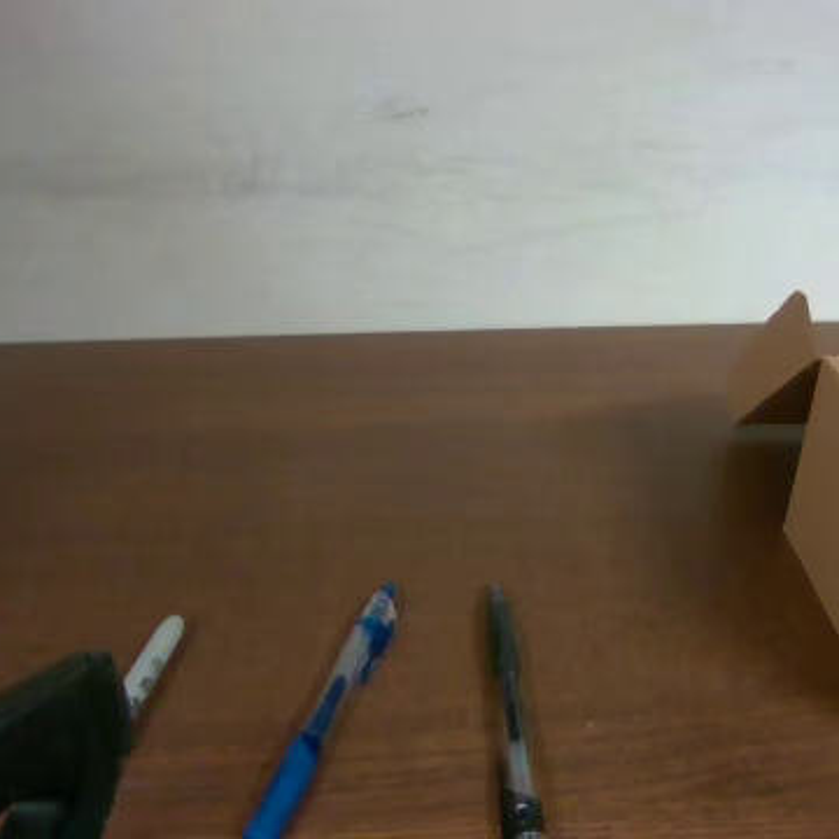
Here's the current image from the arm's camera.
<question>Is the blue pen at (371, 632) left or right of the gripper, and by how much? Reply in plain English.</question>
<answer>For the fingers to line up with the blue pen at (371, 632), the hand should shift 5.7 cm left.</answer>
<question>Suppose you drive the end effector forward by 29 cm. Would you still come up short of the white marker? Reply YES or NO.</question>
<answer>NO</answer>
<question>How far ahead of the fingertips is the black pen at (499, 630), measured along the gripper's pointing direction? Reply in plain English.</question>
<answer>Along the gripper's pointing direction, the black pen at (499, 630) lies ahead of the fingertips by 18.4 cm.</answer>
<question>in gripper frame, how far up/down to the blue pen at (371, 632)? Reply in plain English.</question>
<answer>The TCP, moving up or down in the gripper's own frame to center on the blue pen at (371, 632), needs to go 15.2 cm down.</answer>
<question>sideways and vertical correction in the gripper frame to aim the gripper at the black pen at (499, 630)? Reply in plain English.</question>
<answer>The sideways and vertical offset from the gripper's axis to the black pen at (499, 630) is 0.2 cm left and 15.3 cm down.</answer>
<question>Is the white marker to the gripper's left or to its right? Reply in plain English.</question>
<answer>The side of the gripper that the white marker is on is the left.</answer>
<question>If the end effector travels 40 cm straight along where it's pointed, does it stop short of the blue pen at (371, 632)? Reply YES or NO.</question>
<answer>NO</answer>
